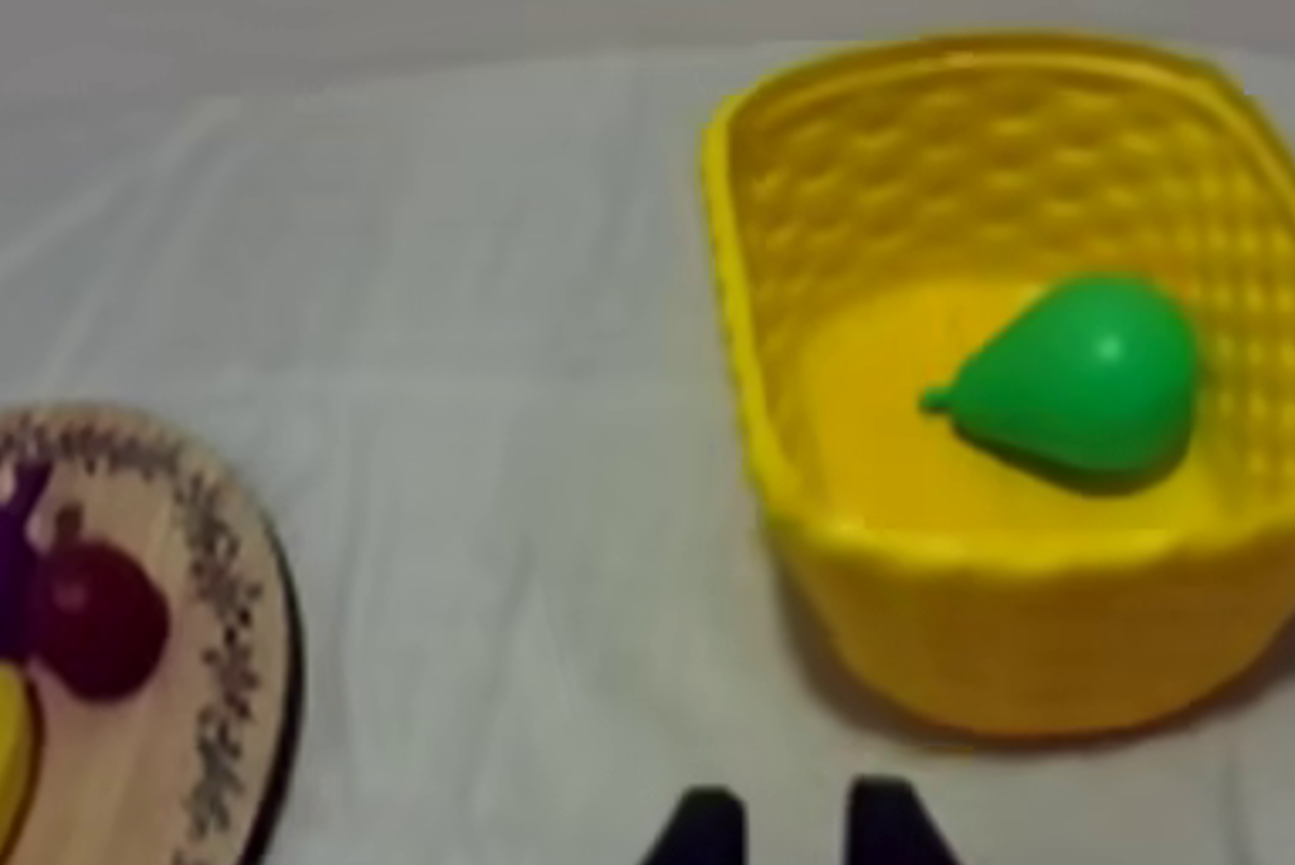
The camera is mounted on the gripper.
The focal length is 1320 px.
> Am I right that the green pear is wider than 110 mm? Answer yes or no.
No.
